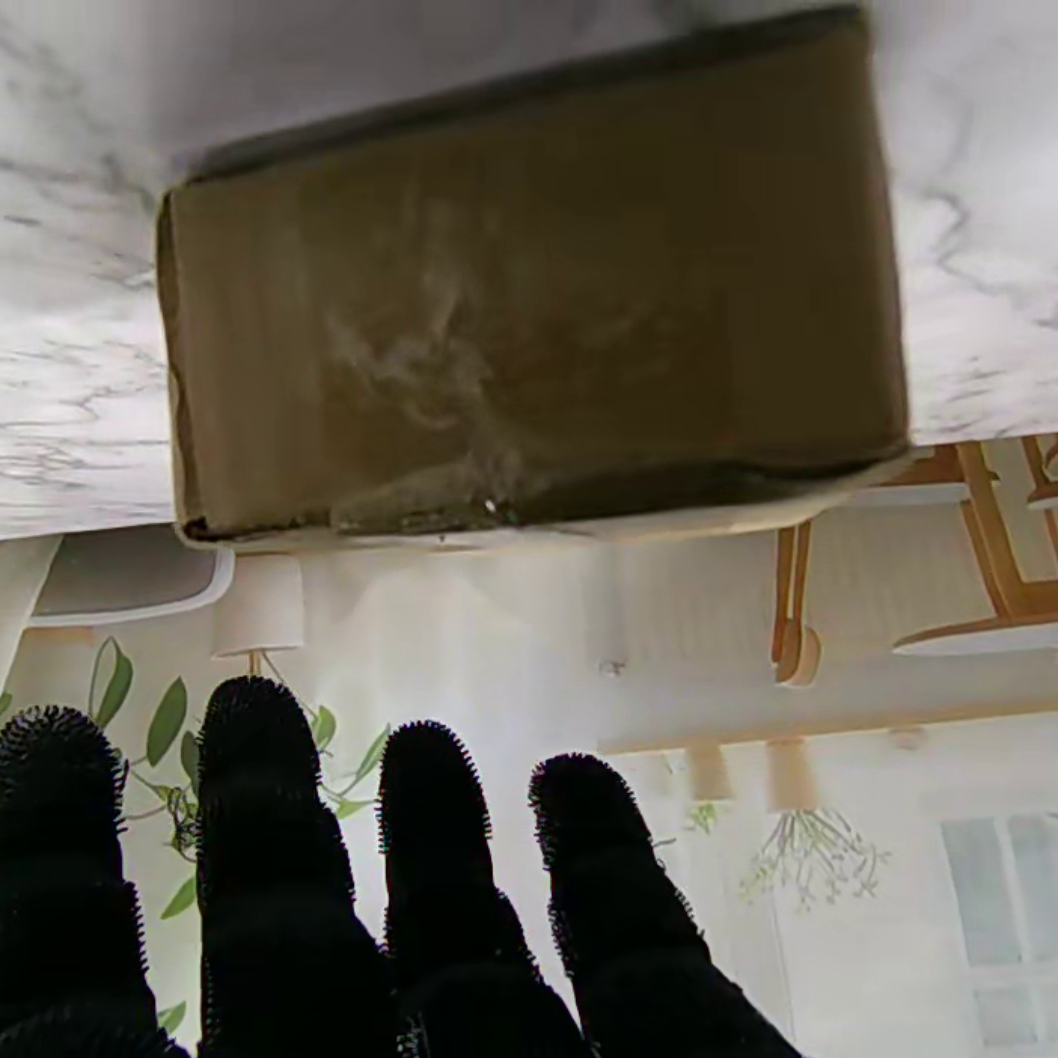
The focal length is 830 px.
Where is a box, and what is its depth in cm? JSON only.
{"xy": [528, 296], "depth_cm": 8.7}
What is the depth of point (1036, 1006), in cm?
54.2
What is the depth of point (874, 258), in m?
0.08
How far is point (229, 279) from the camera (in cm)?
9.6
